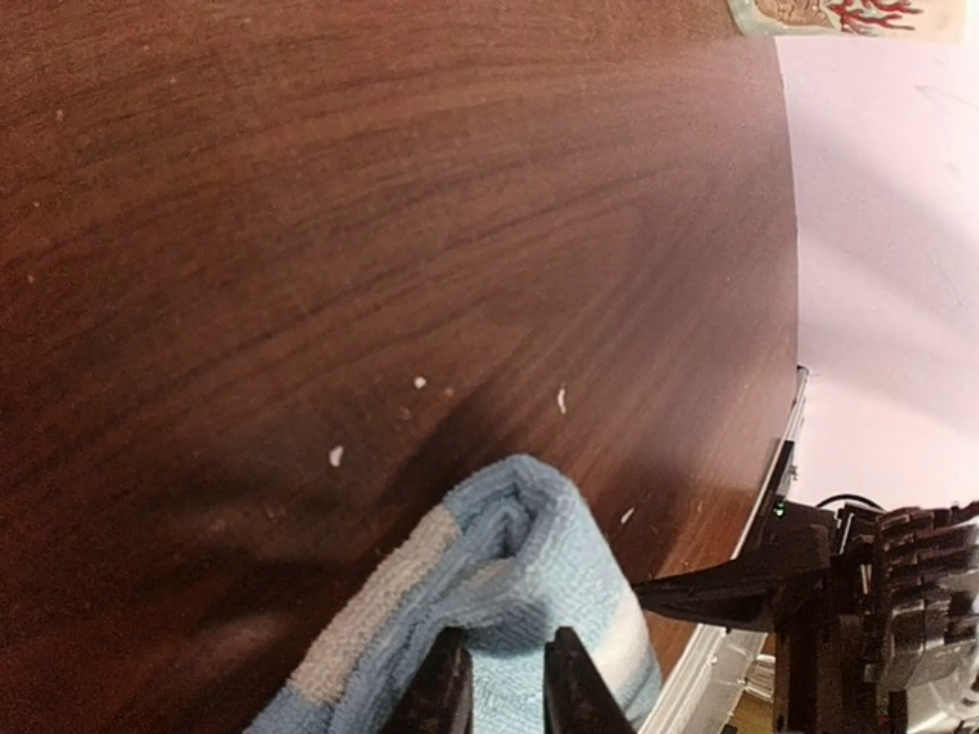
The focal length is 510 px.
[request] Estimate how much forward motion is left before the fingertips draw level with the cloth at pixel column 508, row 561. In millimetres, please. Answer in JSON.
[reply] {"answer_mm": 11}
